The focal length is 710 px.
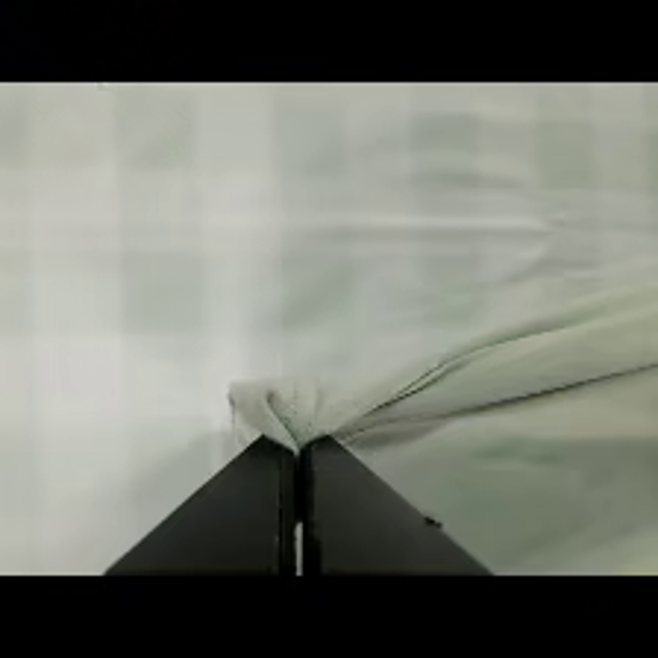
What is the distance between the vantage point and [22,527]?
305mm

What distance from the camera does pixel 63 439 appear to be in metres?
0.311

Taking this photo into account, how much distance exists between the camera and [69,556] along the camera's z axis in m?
0.309

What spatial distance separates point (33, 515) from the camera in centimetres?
30.6

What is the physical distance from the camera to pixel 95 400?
1.033 feet

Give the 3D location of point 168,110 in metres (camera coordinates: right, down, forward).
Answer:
(-0.064, -0.108, 0.329)

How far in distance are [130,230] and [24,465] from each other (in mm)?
115

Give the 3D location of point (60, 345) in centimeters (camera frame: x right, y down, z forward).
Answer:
(-11.0, 0.2, 31.4)

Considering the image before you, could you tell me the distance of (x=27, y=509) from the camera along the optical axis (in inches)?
12.05

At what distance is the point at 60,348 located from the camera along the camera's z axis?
0.314 metres

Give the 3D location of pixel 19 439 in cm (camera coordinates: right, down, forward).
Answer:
(-12.5, 4.3, 30.6)

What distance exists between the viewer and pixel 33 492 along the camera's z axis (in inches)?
12.08

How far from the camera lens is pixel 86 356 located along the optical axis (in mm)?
316
